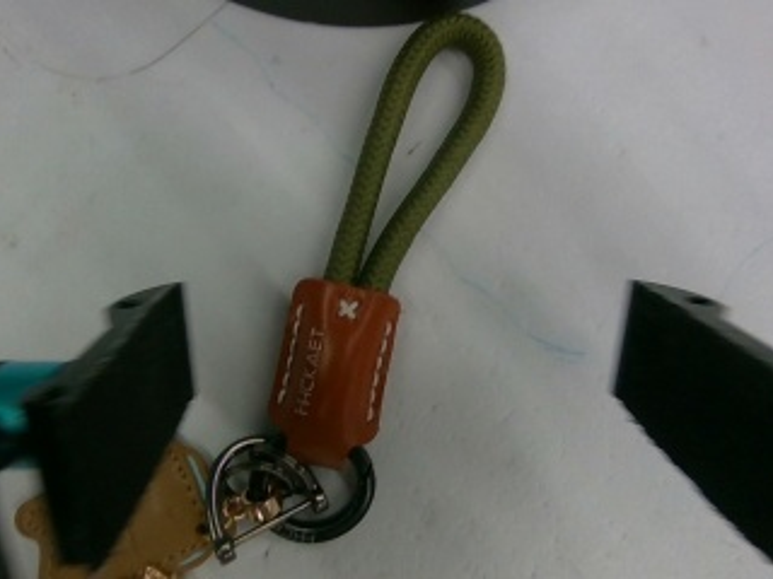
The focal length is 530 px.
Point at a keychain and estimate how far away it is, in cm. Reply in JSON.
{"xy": [341, 317], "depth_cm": 10.7}
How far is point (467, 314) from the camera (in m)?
0.122
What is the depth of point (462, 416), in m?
0.121
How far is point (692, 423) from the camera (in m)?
0.075
